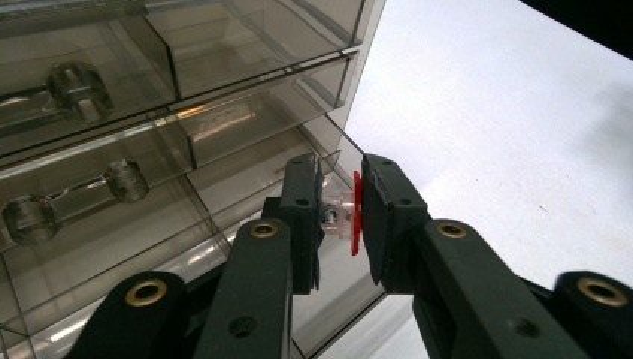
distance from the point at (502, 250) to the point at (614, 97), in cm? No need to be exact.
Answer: 23 centimetres
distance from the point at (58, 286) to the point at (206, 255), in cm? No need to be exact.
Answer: 6 centimetres
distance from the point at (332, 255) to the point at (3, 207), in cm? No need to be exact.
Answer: 12 centimetres
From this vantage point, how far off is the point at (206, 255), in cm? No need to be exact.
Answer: 14 centimetres
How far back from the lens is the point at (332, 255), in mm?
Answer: 153 millimetres
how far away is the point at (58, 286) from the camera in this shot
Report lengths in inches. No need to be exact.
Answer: 5 inches
